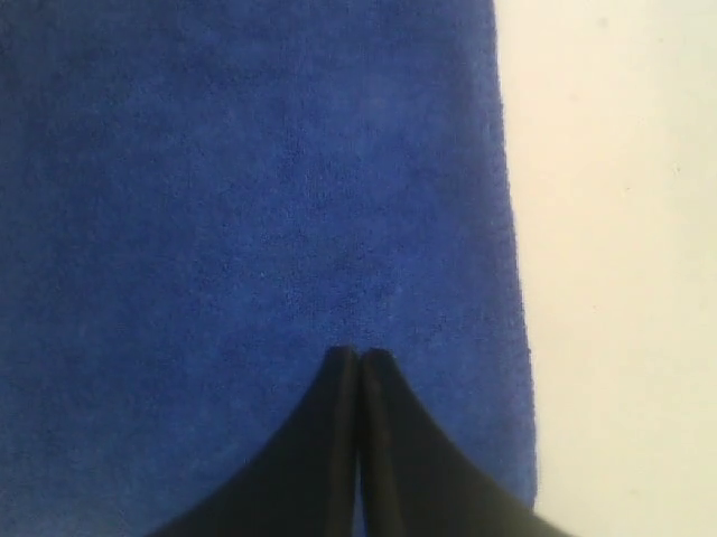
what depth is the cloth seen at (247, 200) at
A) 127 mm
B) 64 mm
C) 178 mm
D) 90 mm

C

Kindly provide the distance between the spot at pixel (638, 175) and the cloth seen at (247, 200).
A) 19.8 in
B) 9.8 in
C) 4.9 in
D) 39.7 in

C

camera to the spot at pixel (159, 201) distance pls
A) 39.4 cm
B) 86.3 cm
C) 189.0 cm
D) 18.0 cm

D

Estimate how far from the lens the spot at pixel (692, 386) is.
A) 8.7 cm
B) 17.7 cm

B

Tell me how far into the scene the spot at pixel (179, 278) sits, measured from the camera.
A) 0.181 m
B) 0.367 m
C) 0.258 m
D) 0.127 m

A

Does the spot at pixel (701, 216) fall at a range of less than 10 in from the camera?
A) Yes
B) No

A

